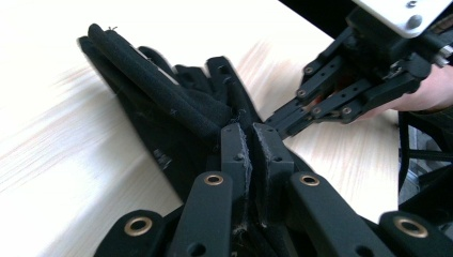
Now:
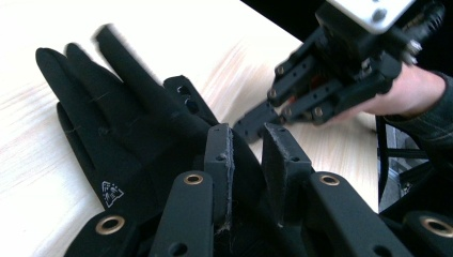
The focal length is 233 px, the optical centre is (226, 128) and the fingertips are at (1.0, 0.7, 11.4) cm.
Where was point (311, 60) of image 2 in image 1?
[339, 60]
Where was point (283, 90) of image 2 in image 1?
[311, 90]
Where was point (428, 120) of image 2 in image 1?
[452, 115]
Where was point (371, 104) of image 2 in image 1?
[398, 102]
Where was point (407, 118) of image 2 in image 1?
[430, 112]
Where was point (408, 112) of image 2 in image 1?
[433, 108]
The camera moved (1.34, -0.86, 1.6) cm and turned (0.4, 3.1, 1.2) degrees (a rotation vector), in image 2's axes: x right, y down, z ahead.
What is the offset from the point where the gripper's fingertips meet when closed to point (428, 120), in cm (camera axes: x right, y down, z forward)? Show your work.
Same point in image 1: (452, 115)
Lens distortion: small
Corrected for the turn = (452, 115) rotated by (-0.4, -3.1, -1.2) degrees = (428, 113)
Shift in y = 113 - 120 = -7 px, too small to triangulate
Depth by eye ≈ 26.0 cm
Right of the camera ≈ 22.9 cm
Down from the camera ≈ -0.9 cm
From the fingertips = (right, down, depth) - fingertips = (22.9, -0.9, 26.0) - (1.0, 0.7, 11.4) = (21.9, -1.6, 14.6) cm
Would the fingertips close on that exact spot? no
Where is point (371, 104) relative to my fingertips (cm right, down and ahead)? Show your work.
Same point in image 1: (398, 102)
Lens distortion: small
Corrected for the turn = (398, 102) rotated by (-0.4, -3.1, -1.2) degrees = (379, 101)
Shift in x = 379 - 371 = 8 px, too small to triangulate
Depth by eye ≈ 21.4 cm
Right of the camera = (x - centre x) · depth / focal length = (371 - 226) · 21.4 / 233 = 13.3 cm
Down from the camera = (y - centre y) · depth / focal length = (104 - 128) · 21.4 / 233 = -2.2 cm
From the fingertips = (right, down, depth) - fingertips = (13.3, -2.2, 21.4) - (1.0, 0.7, 11.4) = (12.3, -2.9, 10.0) cm
Would the fingertips close on that exact spot? no
